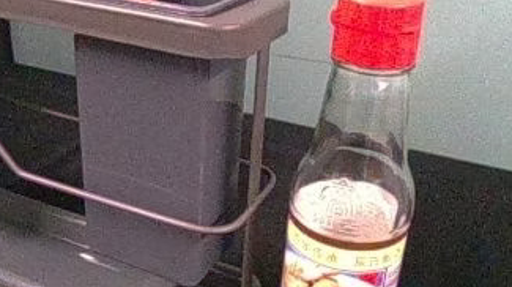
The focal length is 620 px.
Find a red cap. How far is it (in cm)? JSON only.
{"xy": [377, 21], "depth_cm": 19.6}
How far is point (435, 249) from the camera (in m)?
0.365
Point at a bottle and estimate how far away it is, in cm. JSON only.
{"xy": [352, 194], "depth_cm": 22.1}
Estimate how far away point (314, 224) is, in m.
0.229
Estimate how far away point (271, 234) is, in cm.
37.5
